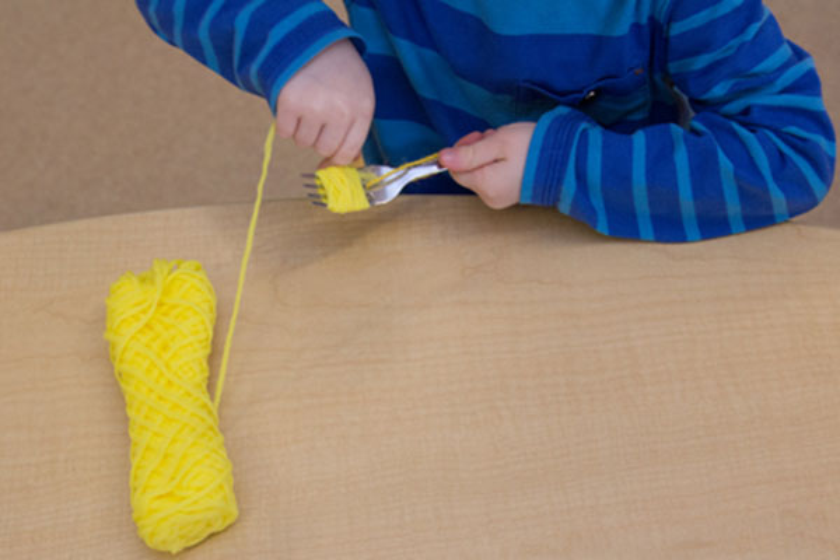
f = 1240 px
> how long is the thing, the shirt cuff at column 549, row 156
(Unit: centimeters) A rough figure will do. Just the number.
7
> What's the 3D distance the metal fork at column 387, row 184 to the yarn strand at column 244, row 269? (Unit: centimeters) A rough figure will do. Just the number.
12
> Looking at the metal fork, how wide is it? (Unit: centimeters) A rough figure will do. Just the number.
3
